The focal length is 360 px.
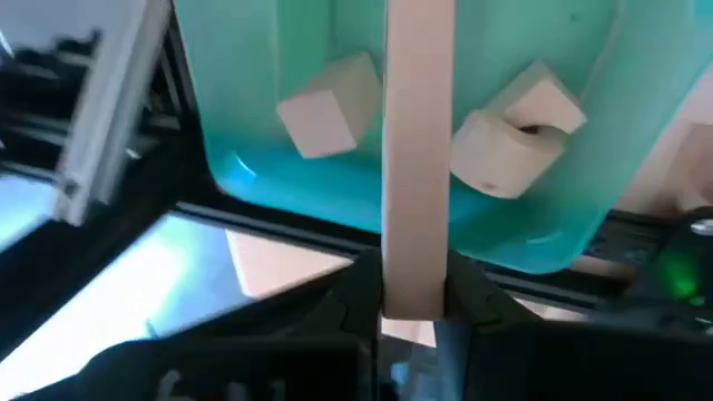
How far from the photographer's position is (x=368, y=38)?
190mm

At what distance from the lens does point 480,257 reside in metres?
0.18

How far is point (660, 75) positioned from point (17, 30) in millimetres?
378

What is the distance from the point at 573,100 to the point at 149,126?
0.852ft

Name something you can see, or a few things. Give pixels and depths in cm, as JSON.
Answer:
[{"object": "long tan wood block", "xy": [418, 167], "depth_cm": 8.4}]

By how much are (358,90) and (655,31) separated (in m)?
0.12

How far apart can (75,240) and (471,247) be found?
0.20 meters

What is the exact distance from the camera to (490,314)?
0.07 meters

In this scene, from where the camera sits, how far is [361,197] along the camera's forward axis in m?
0.21

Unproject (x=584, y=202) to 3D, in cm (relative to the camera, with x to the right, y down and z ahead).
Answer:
(9.7, 0.0, 15.5)

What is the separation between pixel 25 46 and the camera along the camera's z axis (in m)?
0.26

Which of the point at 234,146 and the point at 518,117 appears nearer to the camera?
the point at 518,117

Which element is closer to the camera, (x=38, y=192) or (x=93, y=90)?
(x=93, y=90)

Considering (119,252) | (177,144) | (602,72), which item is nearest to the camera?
(602,72)

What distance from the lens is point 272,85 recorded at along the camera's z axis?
21.2 cm

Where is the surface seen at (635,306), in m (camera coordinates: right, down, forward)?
(0.167, 0.063, 0.216)

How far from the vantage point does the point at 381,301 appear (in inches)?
3.34

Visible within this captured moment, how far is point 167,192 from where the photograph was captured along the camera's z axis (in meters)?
0.22
